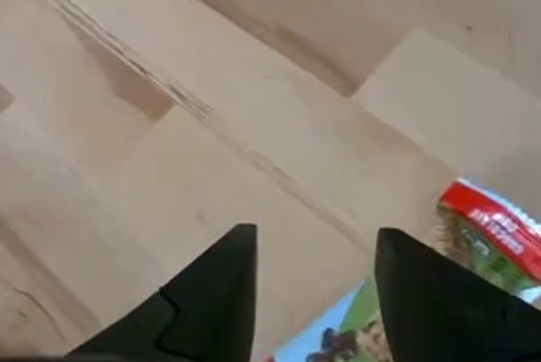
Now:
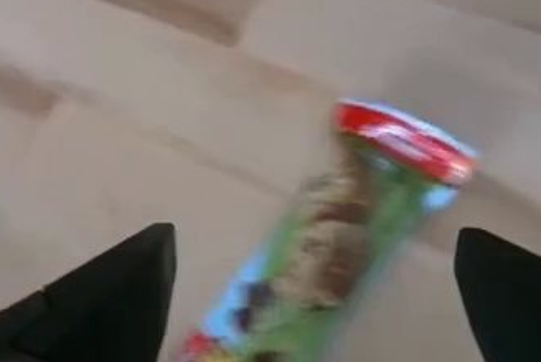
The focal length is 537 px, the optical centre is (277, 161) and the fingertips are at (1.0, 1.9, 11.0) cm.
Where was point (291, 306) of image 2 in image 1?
out of view
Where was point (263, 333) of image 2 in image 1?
out of view
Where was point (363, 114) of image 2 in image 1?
[475, 198]
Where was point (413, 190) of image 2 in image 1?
[506, 281]
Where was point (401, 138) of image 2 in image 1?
[509, 230]
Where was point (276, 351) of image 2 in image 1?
out of view
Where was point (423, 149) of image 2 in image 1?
[526, 245]
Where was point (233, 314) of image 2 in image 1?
[307, 355]
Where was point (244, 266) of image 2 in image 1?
[327, 312]
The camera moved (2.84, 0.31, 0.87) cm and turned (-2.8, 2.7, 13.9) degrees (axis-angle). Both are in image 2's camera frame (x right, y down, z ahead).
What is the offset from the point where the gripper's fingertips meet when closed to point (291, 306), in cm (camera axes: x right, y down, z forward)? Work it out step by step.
In image 1: out of view, so can't triangulate
Estimated depth ≈ 15.4 cm
Right of the camera = (x - centre x) * depth / focal length = (291 - 277) * 15.4 / 537 = 0.4 cm
Down from the camera = (y - centre y) * depth / focal length = (306 - 161) * 15.4 / 537 = 4.2 cm
From the fingertips = (right, down, depth) - fingertips = (0.4, 4.2, 15.4) - (1.0, 1.9, 11.0) = (-0.6, 2.3, 4.4) cm
Between the fingers? no
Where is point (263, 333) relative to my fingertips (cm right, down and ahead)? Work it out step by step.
In image 1: out of view, so can't triangulate
Estimated depth ≈ 15.3 cm
Right of the camera = (x - centre x) * depth / focal length = (263 - 277) * 15.3 / 537 = -0.4 cm
Down from the camera = (y - centre y) * depth / focal length = (333 - 161) * 15.3 / 537 = 4.9 cm
From the fingertips = (right, down, depth) - fingertips = (-0.4, 4.9, 15.3) - (1.0, 1.9, 11.0) = (-1.4, 3.0, 4.3) cm
Between the fingers? no
